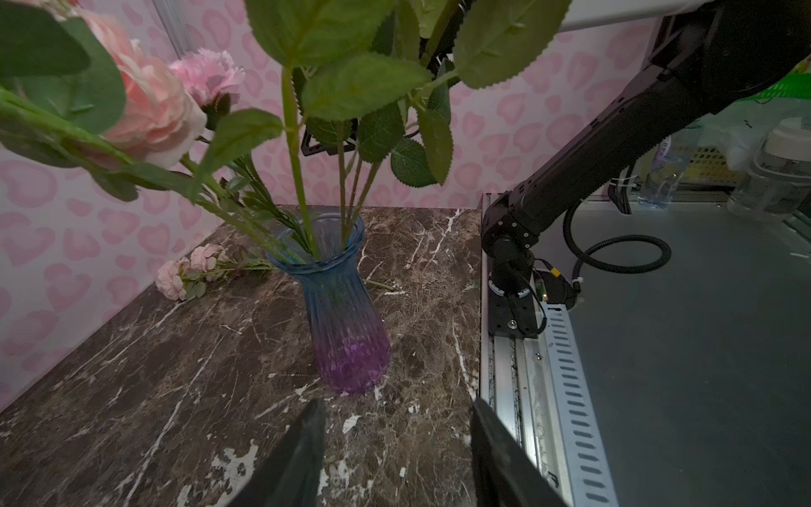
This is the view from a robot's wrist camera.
Relative to the gripper's fingertips, the stem located at (288,96) is positioned 0.055 m left, 0.089 m up and 0.100 m forward.
Relative to the jaws, the side-to-side position of the vase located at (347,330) is 0.056 m left.
